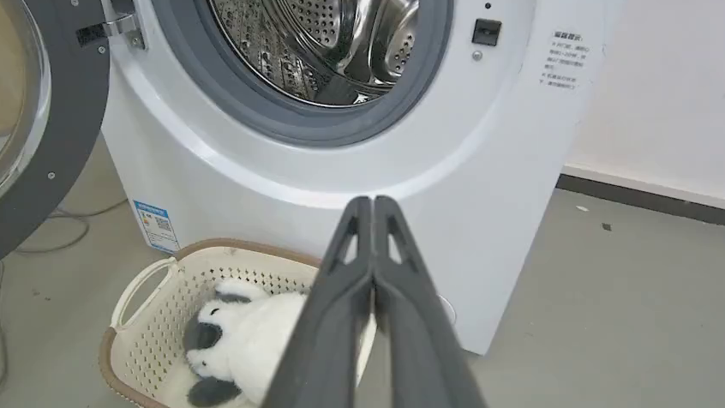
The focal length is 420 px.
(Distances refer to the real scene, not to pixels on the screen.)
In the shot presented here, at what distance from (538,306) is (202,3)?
69.9cm

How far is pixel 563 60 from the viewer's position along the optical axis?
1.129 feet

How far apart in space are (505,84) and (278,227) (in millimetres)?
357

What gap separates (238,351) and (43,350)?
354 millimetres

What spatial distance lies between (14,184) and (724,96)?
109.2 centimetres

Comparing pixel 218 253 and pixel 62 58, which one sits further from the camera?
pixel 218 253

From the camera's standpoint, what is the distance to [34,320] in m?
0.68

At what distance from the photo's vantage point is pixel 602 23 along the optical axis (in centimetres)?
31.9

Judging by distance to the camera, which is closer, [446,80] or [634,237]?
[446,80]

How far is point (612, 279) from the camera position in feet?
2.58

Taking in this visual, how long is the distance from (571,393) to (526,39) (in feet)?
1.71

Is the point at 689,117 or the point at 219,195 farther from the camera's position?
the point at 689,117

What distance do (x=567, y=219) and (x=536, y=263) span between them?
0.17 m

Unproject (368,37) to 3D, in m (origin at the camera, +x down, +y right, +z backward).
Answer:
(-0.319, 0.011, -0.792)

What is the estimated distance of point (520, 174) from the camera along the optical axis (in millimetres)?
423

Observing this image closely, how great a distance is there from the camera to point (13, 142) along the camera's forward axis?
1.385 feet

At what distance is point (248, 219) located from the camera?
23.98 inches

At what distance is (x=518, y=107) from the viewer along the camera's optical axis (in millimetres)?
382

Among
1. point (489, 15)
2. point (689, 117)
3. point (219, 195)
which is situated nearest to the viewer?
point (489, 15)

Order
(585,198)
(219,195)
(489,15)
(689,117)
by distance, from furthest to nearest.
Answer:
1. (585,198)
2. (689,117)
3. (219,195)
4. (489,15)

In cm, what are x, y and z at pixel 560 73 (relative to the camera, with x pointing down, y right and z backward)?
(-11.1, 16.8, -35.1)

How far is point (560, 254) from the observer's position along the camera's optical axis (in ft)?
2.73

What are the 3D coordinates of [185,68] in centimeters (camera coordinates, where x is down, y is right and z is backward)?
(-16.7, -21.8, -51.1)
